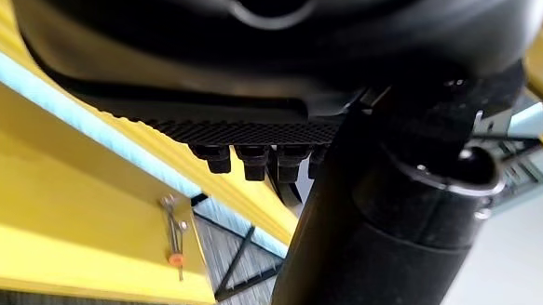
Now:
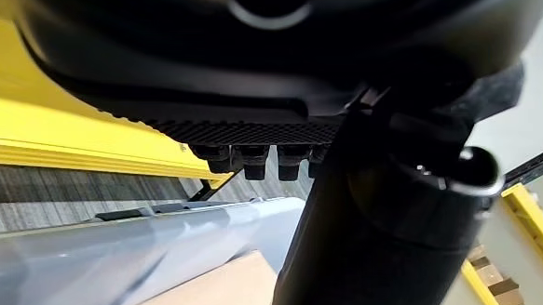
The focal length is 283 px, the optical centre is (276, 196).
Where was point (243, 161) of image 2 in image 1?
on the gripper
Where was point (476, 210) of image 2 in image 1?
on the gripper
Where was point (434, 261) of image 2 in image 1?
on the gripper
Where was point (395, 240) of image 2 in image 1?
on the gripper
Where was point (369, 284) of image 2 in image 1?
on the gripper
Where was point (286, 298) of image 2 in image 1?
on the gripper
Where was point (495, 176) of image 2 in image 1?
on the gripper
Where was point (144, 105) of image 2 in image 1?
on the gripper
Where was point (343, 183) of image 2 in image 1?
on the gripper
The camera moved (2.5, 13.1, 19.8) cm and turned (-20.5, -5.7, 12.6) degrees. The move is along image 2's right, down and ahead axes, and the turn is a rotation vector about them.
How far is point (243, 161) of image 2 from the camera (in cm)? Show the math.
Match in image 1: it moves with the camera, so can't triangulate
Depth ≈ 13.1 cm
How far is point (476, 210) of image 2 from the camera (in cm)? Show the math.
Match in image 1: it moves with the camera, so can't triangulate
Depth ≈ 6.0 cm
